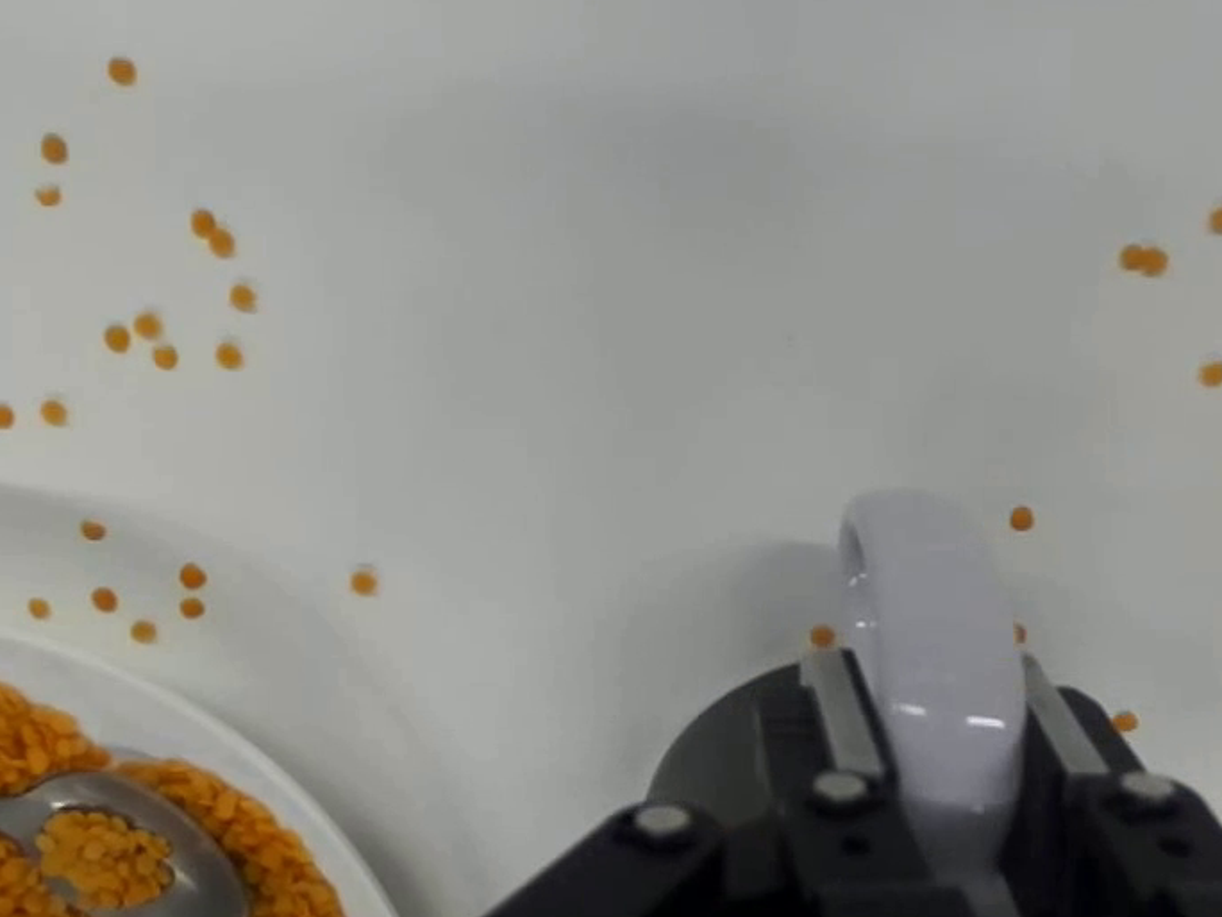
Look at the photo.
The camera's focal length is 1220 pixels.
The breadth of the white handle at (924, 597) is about 1.9 cm.
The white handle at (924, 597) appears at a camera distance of 15.4 cm.
